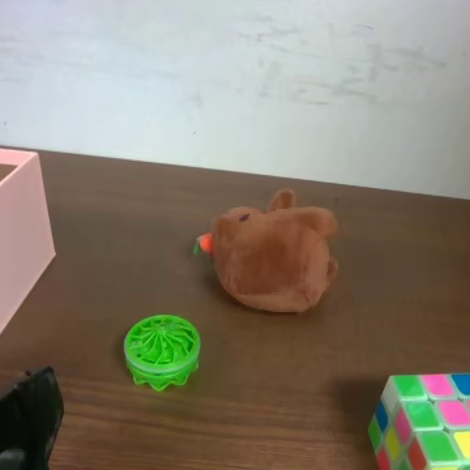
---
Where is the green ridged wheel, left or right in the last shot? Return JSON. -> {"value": "left"}
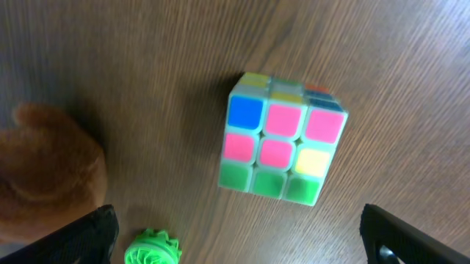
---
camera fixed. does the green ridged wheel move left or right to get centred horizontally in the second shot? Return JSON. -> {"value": "right"}
